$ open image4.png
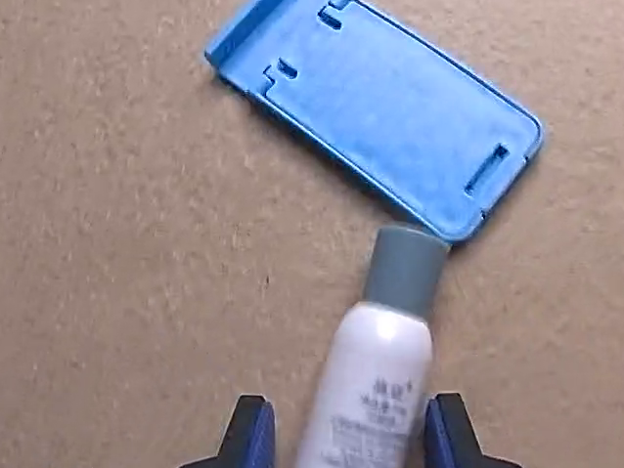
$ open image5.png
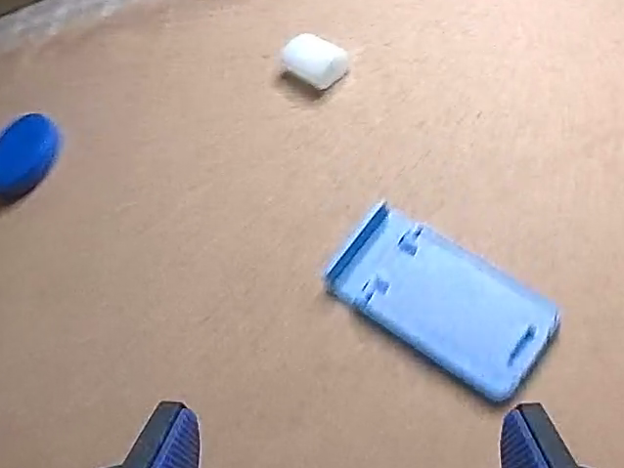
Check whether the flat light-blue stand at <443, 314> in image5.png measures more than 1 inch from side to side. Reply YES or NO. YES
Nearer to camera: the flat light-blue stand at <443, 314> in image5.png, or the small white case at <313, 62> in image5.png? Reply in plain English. Weighing the flat light-blue stand at <443, 314> in image5.png against the small white case at <313, 62> in image5.png for camera distance, the nearer is the flat light-blue stand.
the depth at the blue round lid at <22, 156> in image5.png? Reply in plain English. Seen from the camera, the blue round lid at <22, 156> in image5.png lies at a depth of 11.2 inches.
